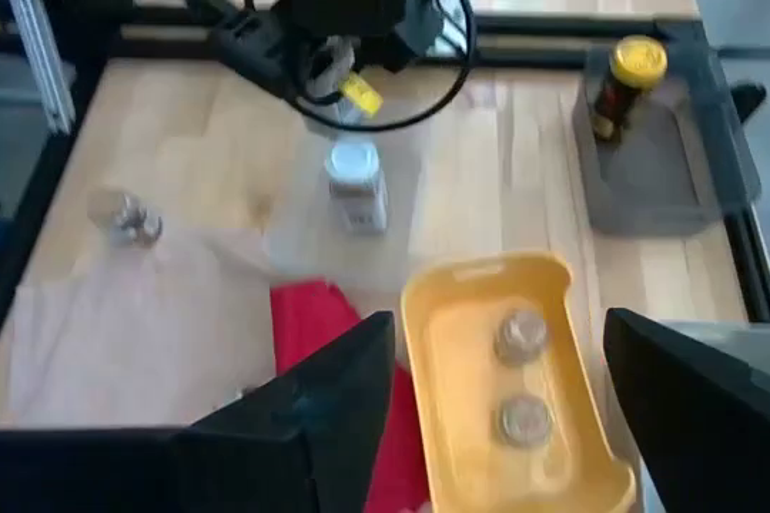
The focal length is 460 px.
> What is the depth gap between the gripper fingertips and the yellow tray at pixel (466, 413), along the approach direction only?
24 cm
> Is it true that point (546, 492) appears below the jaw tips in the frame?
yes
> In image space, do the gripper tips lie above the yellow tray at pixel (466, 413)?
yes
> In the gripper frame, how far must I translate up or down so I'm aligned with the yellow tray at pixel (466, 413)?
down: 22 cm
